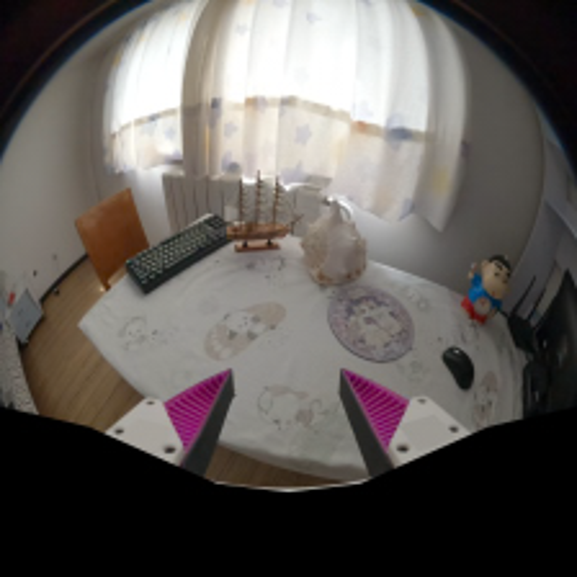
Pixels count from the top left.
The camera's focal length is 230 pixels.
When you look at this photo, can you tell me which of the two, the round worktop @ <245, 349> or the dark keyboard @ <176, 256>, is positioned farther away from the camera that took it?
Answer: the dark keyboard
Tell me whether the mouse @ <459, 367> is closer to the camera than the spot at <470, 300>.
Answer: yep
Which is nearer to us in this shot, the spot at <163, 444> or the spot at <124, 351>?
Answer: the spot at <163, 444>
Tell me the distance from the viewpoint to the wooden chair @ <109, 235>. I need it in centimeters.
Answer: 78.0 centimetres
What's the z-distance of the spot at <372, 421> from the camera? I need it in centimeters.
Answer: 8.7 centimetres
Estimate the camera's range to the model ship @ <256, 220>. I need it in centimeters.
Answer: 59.1 centimetres
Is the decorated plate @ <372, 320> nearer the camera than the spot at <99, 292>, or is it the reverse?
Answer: the decorated plate @ <372, 320>
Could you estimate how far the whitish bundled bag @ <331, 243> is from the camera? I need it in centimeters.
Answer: 54.3 centimetres
